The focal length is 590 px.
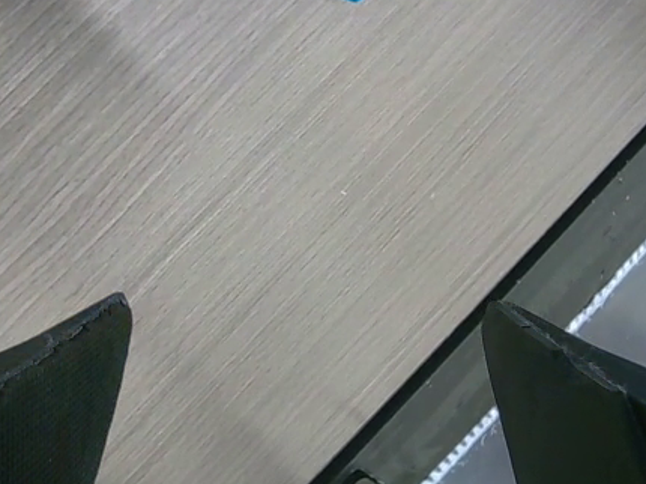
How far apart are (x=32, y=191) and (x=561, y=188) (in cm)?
36.2

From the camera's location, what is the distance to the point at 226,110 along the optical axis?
0.889ft

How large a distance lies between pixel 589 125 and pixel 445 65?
161mm

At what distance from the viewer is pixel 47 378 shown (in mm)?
101

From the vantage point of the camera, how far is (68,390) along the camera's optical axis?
0.361ft

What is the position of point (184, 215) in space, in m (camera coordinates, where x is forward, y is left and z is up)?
(0.283, 0.067, 0.013)

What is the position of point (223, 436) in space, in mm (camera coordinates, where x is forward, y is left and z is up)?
(365, 62, -120)

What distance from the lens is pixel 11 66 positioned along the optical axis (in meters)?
0.217

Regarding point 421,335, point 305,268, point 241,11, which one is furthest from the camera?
point 421,335

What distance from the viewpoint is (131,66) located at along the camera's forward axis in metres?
0.240

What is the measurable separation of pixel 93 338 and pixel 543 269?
1.373 ft

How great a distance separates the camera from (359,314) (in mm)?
383

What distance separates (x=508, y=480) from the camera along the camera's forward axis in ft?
2.020

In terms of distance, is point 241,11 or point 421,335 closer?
point 241,11

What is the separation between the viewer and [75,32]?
22.4 centimetres

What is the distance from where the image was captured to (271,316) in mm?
342

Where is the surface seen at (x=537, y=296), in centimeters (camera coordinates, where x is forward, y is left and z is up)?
(48.8, -17.7, -4.5)

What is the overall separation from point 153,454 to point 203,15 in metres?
0.242

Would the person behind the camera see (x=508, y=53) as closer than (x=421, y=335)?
Yes

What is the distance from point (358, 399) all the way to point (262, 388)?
0.088 metres

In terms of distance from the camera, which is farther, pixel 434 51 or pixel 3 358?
pixel 434 51

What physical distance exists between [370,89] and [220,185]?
0.094m

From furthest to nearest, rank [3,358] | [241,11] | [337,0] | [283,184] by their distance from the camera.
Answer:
[283,184]
[337,0]
[241,11]
[3,358]
